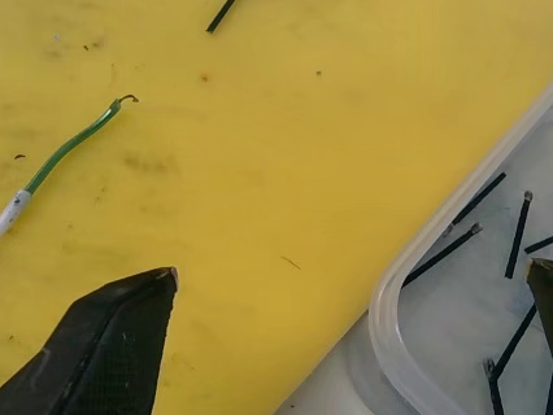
So how far away from us is the point at (x=233, y=187) in this picture in mm?

193 mm

Of the two, the point at (x=120, y=392) and the point at (x=130, y=225), which is closest to the camera?

the point at (x=120, y=392)

hey which is further back, the point at (x=199, y=17) or the point at (x=269, y=343)

the point at (x=199, y=17)

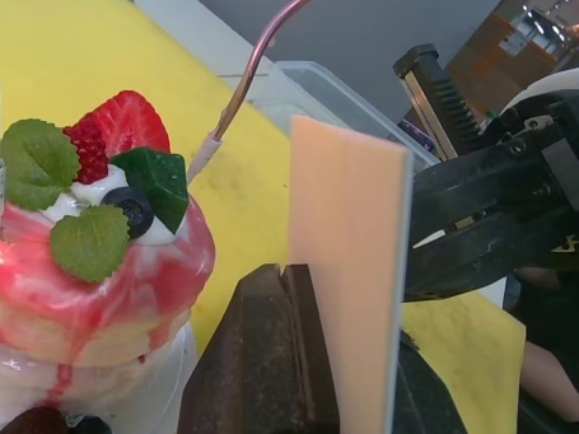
So how far away from us is the cake located at (x=62, y=276) in this picture in mm?

110 mm

Of the two, the point at (x=321, y=187) and the point at (x=577, y=201), which is closest to the camera?

the point at (x=321, y=187)

hey which is further back, the point at (x=87, y=149) or the point at (x=196, y=372)

the point at (x=87, y=149)

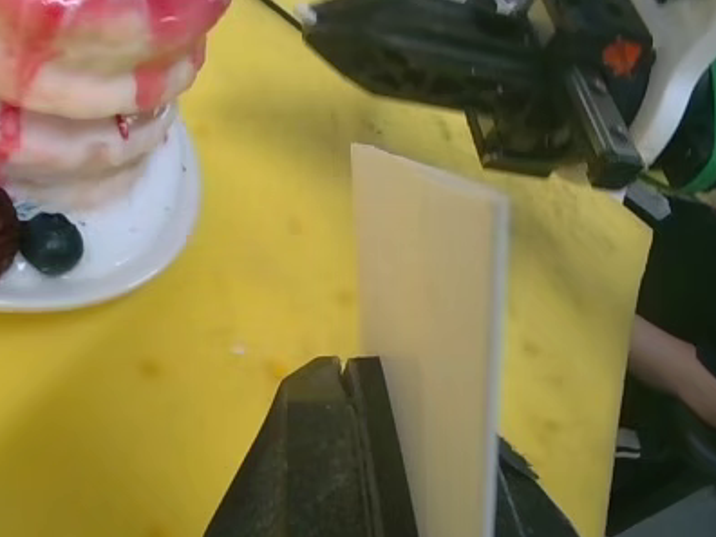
So how far away from us is the thin dark match located at (x=272, y=6) in this picture in mm?

279 mm

Of the two, the point at (x=597, y=125) and the point at (x=9, y=447), which is closest to the camera?

the point at (x=9, y=447)

hey which is further back, the point at (x=487, y=80) or the point at (x=170, y=382)

the point at (x=487, y=80)

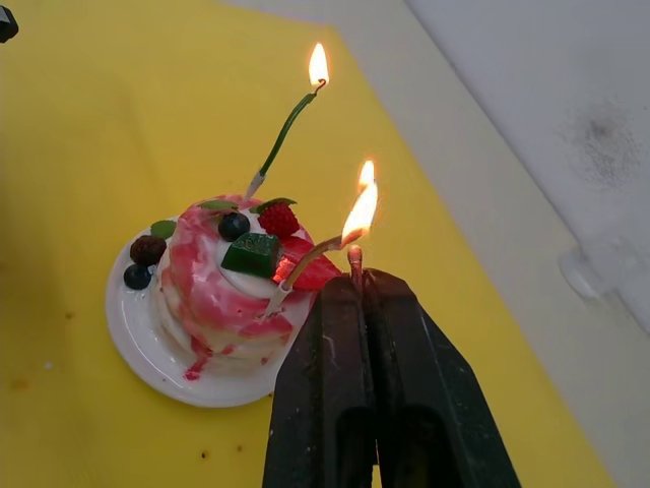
So how far away from us is the point at (x=389, y=385) in this picture in mm?

63 mm

Of the two, the point at (x=170, y=418) and the point at (x=264, y=229), which is closest to the camera?

the point at (x=264, y=229)

hey which is further back, the point at (x=405, y=348) or the point at (x=121, y=326)

the point at (x=121, y=326)

